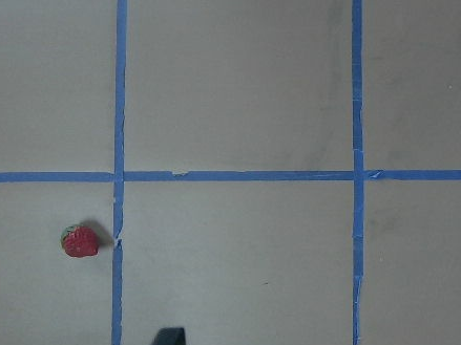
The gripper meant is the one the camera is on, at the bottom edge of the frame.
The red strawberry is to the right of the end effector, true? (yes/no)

no

